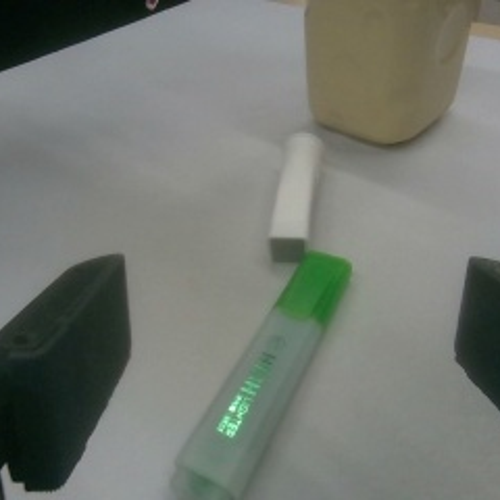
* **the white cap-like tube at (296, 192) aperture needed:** 2 centimetres
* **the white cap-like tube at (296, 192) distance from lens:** 24 centimetres
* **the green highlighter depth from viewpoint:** 15 centimetres
